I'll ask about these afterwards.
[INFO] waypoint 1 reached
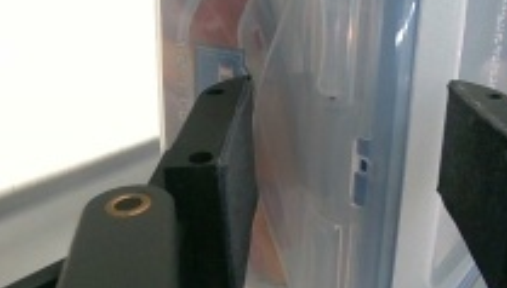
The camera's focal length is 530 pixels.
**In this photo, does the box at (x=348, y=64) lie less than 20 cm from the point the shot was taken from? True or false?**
True

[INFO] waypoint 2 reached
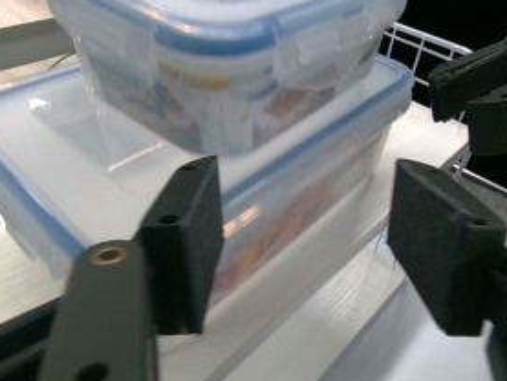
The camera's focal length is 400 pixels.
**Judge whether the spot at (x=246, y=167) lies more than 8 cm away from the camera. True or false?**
True

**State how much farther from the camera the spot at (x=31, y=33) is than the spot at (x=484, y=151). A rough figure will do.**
144 cm

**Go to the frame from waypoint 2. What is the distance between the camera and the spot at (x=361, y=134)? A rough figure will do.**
19 cm

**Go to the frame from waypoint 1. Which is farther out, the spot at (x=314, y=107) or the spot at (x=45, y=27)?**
The spot at (x=45, y=27)

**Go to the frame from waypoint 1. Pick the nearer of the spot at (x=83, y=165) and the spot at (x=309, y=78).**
The spot at (x=309, y=78)

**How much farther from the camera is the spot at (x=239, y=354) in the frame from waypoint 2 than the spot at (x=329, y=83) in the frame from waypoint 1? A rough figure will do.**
5 cm

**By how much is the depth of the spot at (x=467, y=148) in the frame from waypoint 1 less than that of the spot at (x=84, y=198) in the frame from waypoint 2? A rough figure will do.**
3 cm

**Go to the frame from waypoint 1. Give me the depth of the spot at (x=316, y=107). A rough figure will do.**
12 cm

